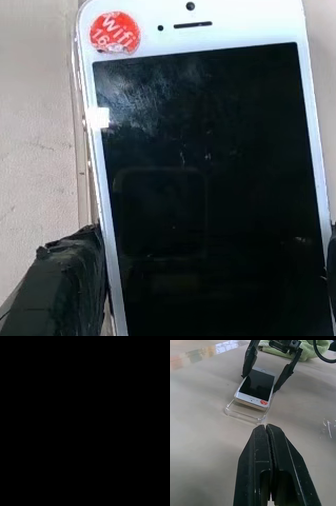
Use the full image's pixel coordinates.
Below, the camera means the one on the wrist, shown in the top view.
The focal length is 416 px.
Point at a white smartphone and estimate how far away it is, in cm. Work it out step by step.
Location: (210, 223)
Endpoints: (104, 242), (329, 212)
Size in the image = √((329 − 104)² + (242 − 212)²) = 227 px
Physical size ≈ 5.3 cm
Distance = focal length × physical size / size in the image = 416 × 5.3 / 227 = 9.7 cm
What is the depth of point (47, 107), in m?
0.105
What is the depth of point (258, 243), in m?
0.096
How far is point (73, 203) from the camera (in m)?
0.106
